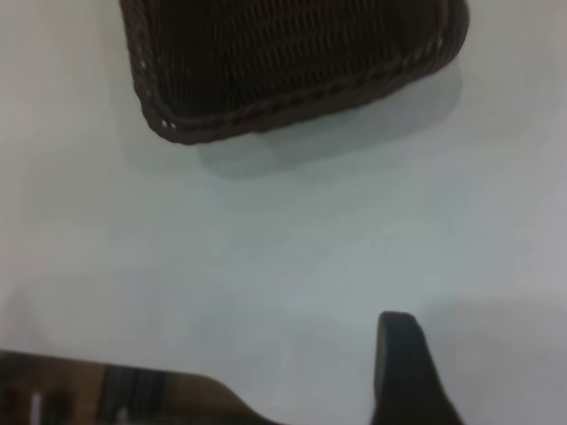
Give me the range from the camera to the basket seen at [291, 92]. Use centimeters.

30.9 cm

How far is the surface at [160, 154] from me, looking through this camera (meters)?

0.431 m

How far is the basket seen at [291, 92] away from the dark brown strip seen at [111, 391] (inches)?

10.0 in

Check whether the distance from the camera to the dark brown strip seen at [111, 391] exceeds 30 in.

no

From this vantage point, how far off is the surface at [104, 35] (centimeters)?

46.1 cm

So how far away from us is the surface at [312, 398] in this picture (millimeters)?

376 mm

